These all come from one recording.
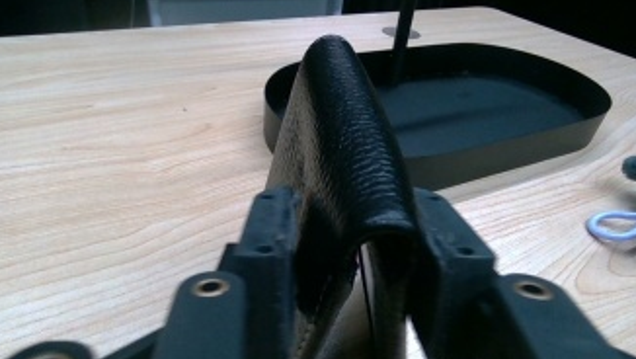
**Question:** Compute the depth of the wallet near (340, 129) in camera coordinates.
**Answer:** About 9.9 cm from the camera.

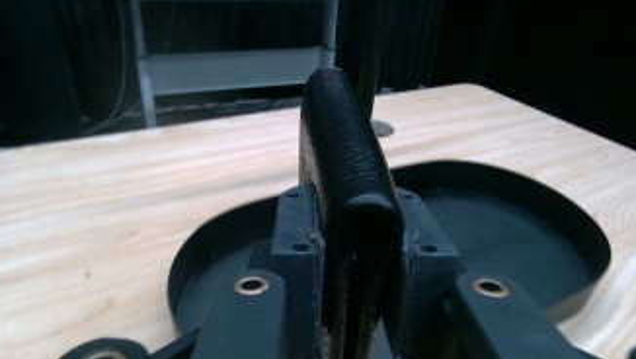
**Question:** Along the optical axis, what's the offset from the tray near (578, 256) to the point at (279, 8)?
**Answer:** Close to 155.9 cm.

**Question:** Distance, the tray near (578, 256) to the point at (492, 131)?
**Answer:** Looks like 22.7 cm.

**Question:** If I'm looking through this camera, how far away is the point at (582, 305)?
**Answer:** It's roughly 26.3 cm from the lens.

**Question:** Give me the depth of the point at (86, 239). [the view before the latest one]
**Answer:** Its depth is about 20.7 cm.

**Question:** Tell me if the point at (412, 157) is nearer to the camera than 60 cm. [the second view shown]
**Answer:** Yes.

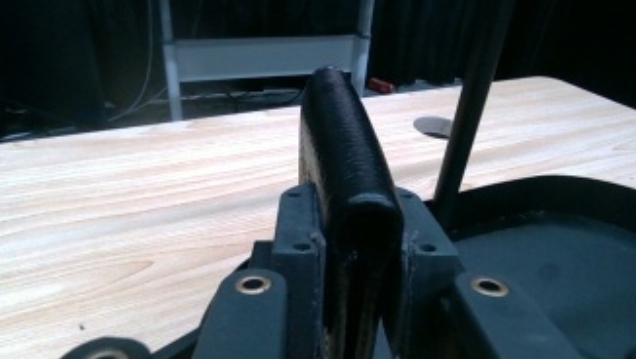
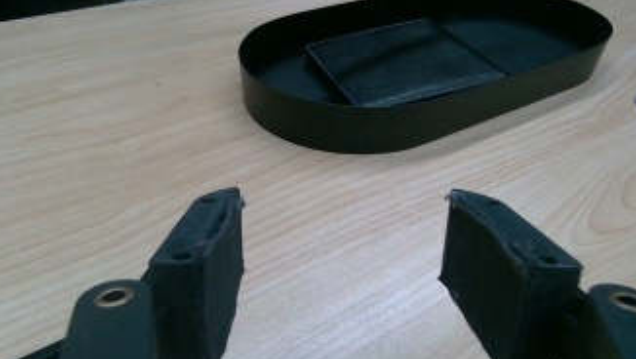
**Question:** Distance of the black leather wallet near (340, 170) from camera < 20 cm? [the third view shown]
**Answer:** Yes.

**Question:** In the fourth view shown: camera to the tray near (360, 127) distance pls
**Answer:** Roughly 23.3 cm.

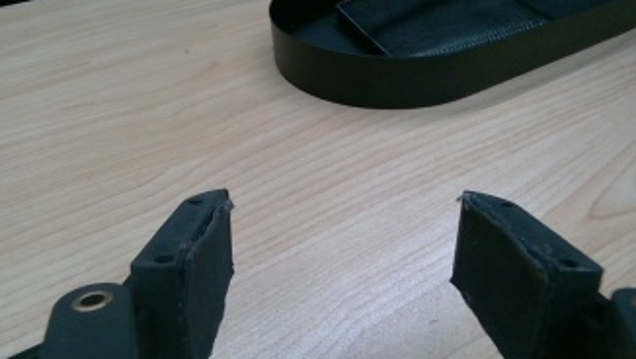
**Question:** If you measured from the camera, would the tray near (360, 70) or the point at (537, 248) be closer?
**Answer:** The point at (537, 248).

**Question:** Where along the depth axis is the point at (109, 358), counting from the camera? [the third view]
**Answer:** Roughly 5.6 cm from the viewpoint.

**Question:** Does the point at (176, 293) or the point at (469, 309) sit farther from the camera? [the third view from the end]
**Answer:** The point at (176, 293) is farther.

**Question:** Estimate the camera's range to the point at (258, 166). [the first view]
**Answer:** Roughly 27.4 cm.

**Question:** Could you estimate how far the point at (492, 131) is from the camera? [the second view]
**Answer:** I'd say 50.7 cm.

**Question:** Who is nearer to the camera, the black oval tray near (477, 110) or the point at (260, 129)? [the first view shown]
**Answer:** It's the point at (260, 129).

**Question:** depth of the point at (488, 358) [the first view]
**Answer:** Approximately 7.2 cm.

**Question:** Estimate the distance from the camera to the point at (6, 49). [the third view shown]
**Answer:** Depth: 140.5 cm.

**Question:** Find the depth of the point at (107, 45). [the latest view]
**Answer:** The depth is 31.4 cm.

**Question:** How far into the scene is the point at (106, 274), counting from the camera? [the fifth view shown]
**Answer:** About 15.9 cm.

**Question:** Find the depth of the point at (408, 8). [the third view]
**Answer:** Roughly 208.7 cm from the viewpoint.

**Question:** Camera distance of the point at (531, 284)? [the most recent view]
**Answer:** Maybe 7.3 cm.

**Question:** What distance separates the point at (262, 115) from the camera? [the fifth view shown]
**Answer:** Roughly 23.6 cm from the viewpoint.

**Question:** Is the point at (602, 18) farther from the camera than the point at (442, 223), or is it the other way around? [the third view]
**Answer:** The farther one is the point at (602, 18).

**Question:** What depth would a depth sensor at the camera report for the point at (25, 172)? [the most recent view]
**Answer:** The point at (25, 172) sits about 20.6 cm away.

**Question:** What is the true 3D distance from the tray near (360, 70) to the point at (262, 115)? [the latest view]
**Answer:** roughly 5.8 cm

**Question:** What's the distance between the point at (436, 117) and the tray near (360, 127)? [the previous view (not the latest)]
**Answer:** 4.7 cm

